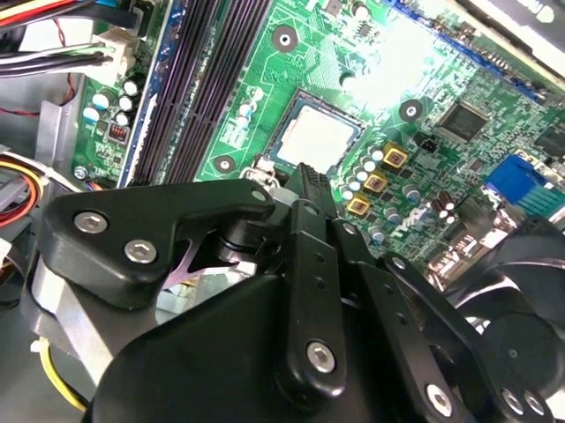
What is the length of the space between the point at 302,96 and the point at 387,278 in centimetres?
11.0

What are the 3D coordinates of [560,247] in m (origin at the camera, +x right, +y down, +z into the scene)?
(0.118, 0.016, 0.146)

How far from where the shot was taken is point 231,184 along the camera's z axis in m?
0.112

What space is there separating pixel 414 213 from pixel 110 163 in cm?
18.8

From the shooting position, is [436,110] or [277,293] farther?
[436,110]

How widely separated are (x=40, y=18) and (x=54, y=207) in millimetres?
84

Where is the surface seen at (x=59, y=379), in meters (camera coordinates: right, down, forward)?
(-0.124, 0.095, 0.193)

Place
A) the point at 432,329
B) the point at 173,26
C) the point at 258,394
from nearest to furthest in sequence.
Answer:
the point at 258,394
the point at 432,329
the point at 173,26

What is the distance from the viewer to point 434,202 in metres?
0.216

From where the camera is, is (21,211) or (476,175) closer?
(21,211)

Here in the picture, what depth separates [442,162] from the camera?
0.663 ft

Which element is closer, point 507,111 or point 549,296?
point 549,296

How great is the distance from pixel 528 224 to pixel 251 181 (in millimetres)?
131

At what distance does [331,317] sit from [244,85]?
13.8 cm

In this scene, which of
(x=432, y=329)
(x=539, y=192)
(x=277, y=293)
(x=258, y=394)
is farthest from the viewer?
(x=539, y=192)

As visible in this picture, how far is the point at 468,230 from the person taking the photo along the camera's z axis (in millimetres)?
205

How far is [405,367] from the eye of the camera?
0.071 m

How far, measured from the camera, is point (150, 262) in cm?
7.0

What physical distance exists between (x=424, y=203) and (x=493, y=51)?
110 millimetres

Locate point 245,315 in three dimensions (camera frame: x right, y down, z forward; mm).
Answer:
(-7, 22, 72)

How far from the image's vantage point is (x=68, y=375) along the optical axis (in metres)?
0.213

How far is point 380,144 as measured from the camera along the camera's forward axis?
195mm

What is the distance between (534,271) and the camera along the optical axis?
0.159 meters
